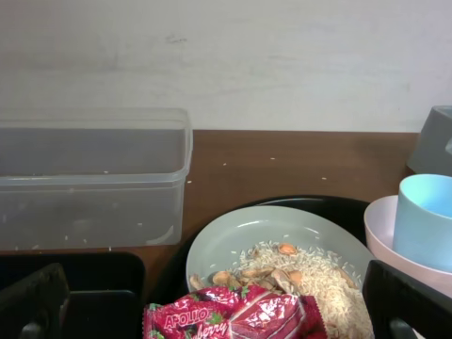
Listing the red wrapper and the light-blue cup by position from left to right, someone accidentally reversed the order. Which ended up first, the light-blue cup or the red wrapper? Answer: the light-blue cup
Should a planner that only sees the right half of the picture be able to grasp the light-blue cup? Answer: yes
